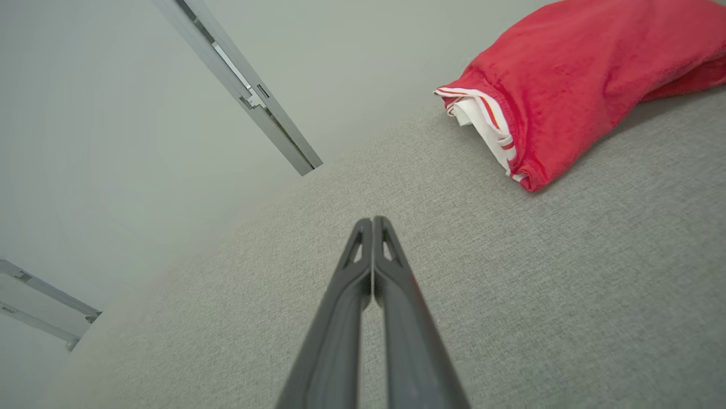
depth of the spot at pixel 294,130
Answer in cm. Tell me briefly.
Somewhere near 73.9 cm.

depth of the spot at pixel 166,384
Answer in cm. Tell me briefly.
Somewhere near 27.1 cm.

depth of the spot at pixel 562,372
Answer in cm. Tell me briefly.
Somewhere near 13.9 cm.

